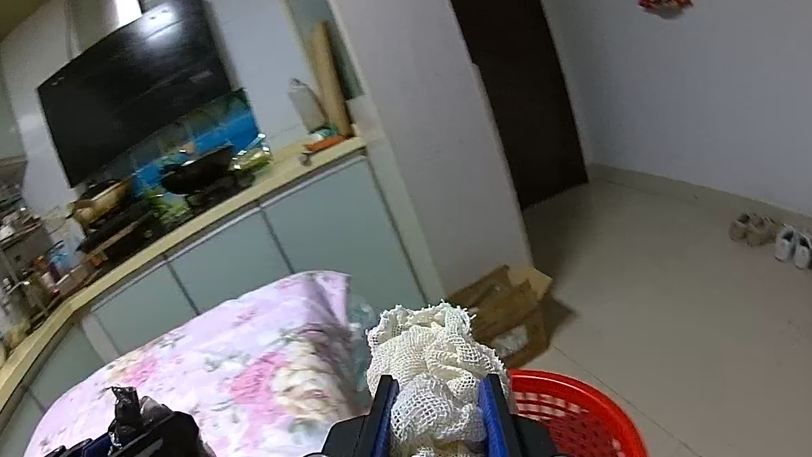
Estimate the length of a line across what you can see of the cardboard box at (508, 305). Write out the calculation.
Actual span ≈ 29.8 cm
Edges: (489, 274), (539, 353)
Span in pixels = √((539 − 489)² + (353 − 274)²) = 93 px
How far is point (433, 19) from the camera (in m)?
0.949
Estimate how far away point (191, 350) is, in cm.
52.5
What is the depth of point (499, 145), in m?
1.163
